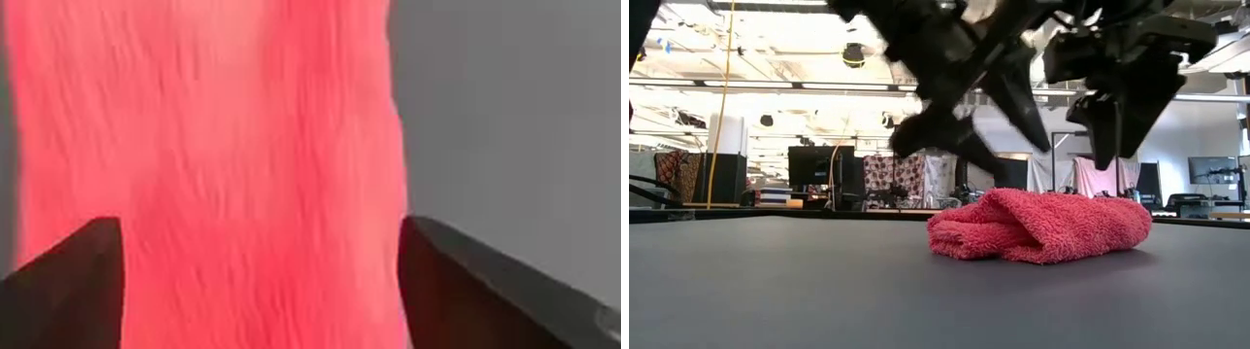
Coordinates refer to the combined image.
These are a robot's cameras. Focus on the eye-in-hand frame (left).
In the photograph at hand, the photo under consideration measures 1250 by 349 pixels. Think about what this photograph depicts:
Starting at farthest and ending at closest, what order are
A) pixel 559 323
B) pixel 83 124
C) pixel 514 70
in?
1. pixel 514 70
2. pixel 83 124
3. pixel 559 323

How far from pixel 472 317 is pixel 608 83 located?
22.2cm

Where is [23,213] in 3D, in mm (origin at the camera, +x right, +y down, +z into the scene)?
(-63, 9, 147)

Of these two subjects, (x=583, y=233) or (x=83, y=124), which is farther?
(x=583, y=233)

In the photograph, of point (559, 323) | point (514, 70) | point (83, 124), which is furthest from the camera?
point (514, 70)

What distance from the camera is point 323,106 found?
169 millimetres

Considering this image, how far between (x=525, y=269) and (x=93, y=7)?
0.359 feet

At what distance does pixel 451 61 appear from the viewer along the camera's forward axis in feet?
0.771

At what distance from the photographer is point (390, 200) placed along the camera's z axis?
171mm

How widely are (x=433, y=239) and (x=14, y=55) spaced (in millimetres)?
101

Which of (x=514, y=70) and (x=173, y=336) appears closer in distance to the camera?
(x=173, y=336)

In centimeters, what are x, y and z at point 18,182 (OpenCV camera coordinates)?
(-6.5, 0.2, 14.8)

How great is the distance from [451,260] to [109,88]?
9.2cm

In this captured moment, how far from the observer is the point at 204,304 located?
0.154 meters

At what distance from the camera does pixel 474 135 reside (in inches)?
9.24

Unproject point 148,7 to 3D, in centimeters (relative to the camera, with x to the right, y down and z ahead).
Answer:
(-3.8, -3.9, 15.8)

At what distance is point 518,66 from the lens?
25.4 centimetres

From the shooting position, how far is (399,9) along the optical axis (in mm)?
225

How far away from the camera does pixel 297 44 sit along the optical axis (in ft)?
0.560

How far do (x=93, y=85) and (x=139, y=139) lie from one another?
1.6cm

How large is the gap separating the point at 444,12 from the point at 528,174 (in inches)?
2.38

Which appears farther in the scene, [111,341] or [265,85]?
[265,85]

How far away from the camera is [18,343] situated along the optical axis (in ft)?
0.208
